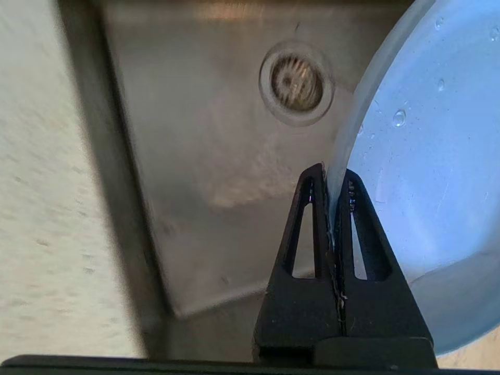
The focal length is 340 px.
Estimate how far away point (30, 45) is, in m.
0.185
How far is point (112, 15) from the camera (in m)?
0.393
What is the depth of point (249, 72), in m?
0.466
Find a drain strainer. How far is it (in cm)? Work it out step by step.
Pixel: (295, 78)
Edges: (296, 41), (296, 126)
Apparent size = 126 - 41 = 85 px
Physical size ≈ 12.4 cm
Depth = focal length × physical size / apparent size = 340 × 12.4 / 85 = 49.6 cm
